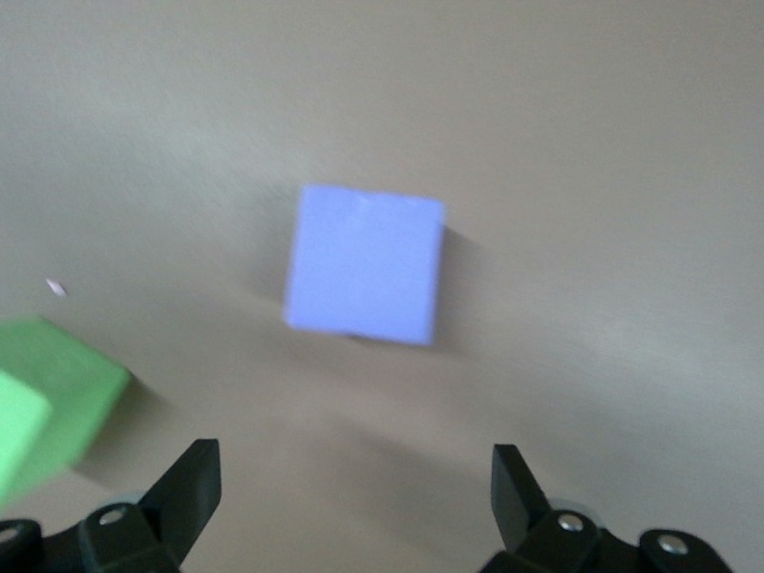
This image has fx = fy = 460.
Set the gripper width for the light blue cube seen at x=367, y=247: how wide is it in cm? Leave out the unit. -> 6.0
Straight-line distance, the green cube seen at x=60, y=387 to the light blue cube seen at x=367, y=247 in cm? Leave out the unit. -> 15.2
